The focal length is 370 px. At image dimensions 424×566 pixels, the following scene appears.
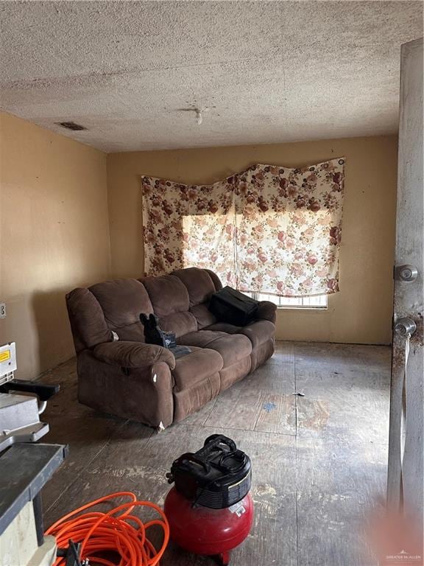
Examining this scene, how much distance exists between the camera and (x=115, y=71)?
91.7 inches

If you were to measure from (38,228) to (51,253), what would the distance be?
285 millimetres

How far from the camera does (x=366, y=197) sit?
4160 mm

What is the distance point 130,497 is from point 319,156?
380cm

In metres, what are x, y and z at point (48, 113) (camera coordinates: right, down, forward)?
(-1.38, -1.42, 3.15)

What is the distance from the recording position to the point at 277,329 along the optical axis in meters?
4.56

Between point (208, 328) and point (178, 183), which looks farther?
point (178, 183)

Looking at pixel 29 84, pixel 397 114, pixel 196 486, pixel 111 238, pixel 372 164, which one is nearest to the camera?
pixel 196 486

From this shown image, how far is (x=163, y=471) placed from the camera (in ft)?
6.74

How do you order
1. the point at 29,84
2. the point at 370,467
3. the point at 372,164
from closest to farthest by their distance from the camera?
the point at 370,467, the point at 29,84, the point at 372,164

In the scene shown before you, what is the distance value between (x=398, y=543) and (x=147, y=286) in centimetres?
258

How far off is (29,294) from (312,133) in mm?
3232

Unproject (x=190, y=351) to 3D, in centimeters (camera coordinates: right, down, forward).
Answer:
(-17, 53, 288)

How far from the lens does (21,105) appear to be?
2.95 meters

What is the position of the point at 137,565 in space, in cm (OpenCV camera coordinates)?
(-28, 106, 141)

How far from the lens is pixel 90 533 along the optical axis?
4.96 feet

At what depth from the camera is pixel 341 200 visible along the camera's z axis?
4184mm

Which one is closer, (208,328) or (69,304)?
(69,304)

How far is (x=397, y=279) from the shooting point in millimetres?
1414

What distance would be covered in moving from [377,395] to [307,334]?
154cm

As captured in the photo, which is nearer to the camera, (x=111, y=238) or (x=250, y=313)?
(x=250, y=313)

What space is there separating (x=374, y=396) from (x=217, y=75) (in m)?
2.62

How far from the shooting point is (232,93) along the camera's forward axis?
9.04 ft
